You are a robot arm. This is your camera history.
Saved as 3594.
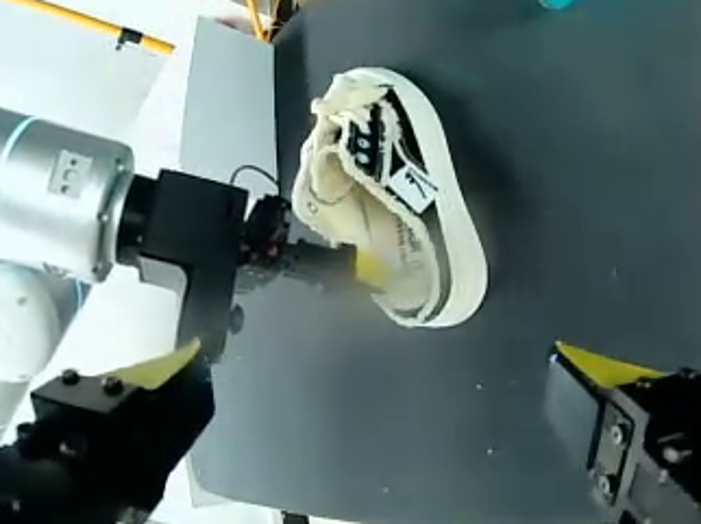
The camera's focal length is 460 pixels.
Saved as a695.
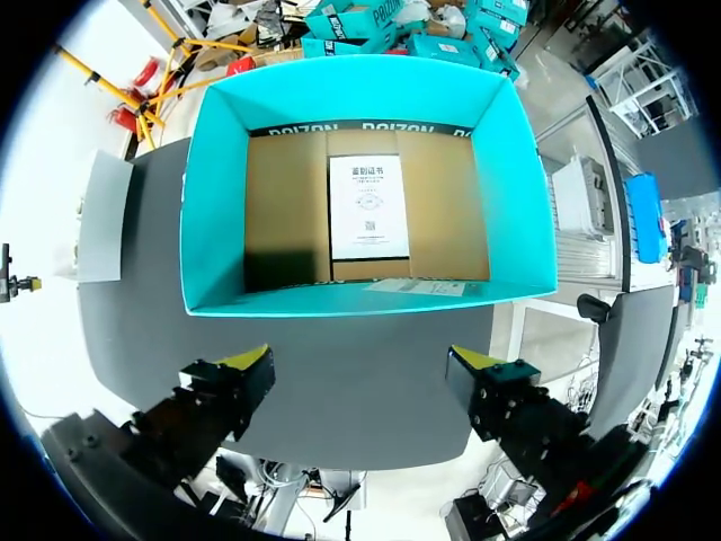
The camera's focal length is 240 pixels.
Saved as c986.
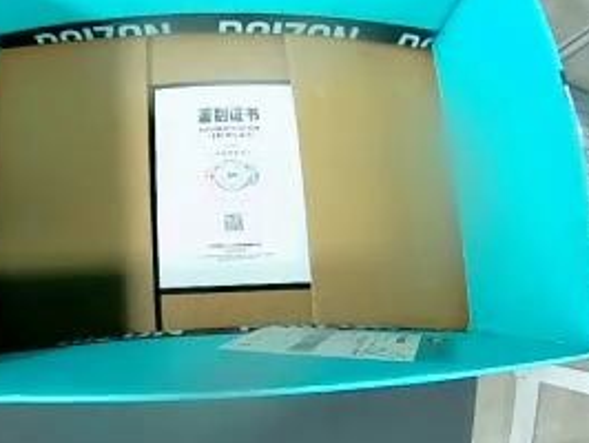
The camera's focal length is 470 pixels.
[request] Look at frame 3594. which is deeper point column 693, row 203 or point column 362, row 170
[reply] Point column 362, row 170.
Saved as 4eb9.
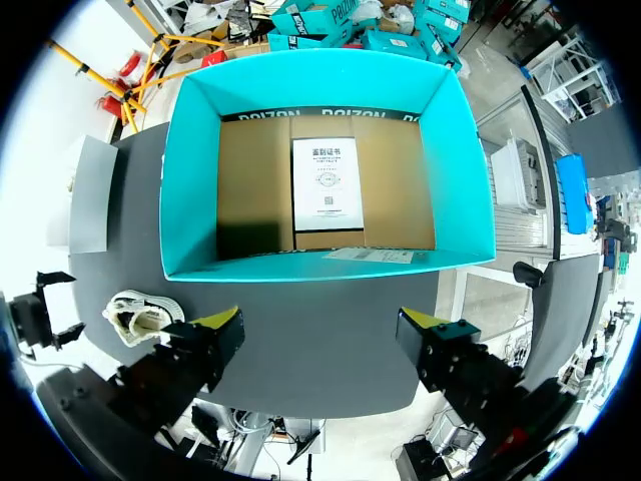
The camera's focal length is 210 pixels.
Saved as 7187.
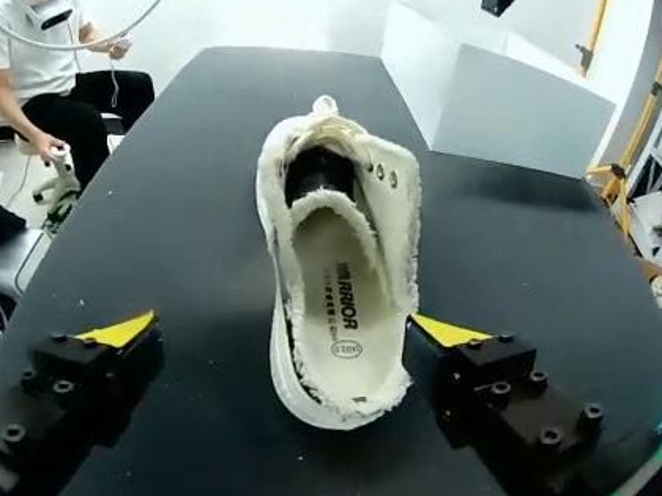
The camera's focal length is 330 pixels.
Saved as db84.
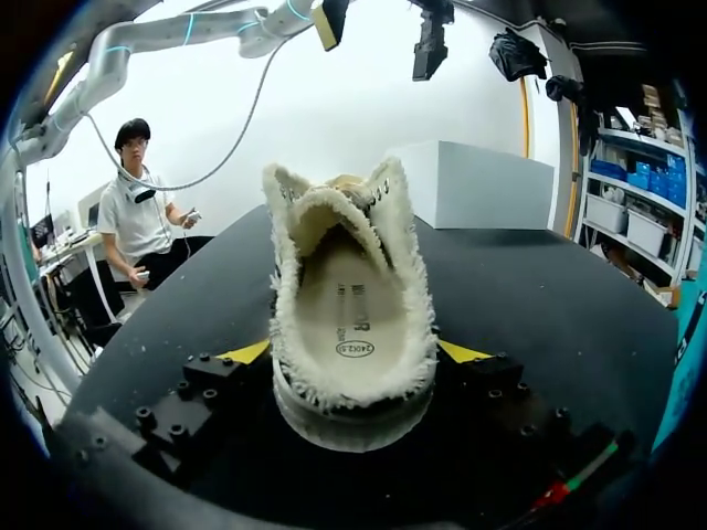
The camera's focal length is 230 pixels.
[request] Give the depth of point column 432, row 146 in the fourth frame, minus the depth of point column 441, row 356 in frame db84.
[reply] 0.212 m.
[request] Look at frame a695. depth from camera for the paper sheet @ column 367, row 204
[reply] 0.344 m.
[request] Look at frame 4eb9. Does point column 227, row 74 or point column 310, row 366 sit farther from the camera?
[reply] Point column 310, row 366.
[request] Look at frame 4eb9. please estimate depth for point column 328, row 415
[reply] 0.357 m.
